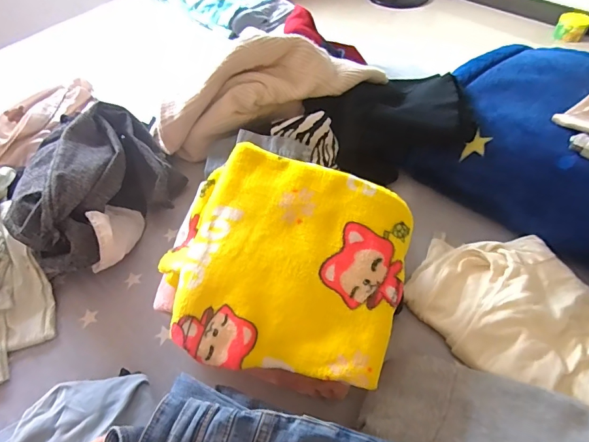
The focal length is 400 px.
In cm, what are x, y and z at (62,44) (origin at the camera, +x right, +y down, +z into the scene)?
(-81.6, -61.9, 134.7)

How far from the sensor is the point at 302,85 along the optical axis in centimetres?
75.5

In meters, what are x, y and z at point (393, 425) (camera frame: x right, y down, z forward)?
(0.115, 0.240, 0.475)

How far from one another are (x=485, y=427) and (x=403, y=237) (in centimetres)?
23.2

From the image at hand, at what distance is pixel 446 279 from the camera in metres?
0.662

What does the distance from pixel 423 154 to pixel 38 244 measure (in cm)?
68.8

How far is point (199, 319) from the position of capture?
48.0 centimetres

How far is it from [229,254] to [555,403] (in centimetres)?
41.3

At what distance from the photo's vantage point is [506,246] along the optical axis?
2.224 feet

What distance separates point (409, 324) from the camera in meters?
0.637

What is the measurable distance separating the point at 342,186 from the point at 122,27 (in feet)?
4.460

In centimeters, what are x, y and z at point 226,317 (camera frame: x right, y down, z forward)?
(-8.3, 11.7, 47.7)

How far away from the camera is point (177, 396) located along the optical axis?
0.419 m

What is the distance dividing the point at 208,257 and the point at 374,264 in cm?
21.0

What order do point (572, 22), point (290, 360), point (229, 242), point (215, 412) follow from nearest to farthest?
point (215, 412)
point (290, 360)
point (229, 242)
point (572, 22)

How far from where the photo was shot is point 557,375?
1.882 feet

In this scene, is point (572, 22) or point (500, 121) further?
point (572, 22)

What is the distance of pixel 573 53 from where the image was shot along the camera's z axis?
0.860m

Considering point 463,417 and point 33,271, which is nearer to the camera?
point 463,417

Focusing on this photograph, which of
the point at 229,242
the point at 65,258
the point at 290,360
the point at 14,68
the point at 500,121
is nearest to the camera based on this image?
the point at 290,360

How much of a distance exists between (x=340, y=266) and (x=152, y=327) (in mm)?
332

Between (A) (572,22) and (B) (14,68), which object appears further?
(A) (572,22)

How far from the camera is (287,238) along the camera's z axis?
1.677 ft
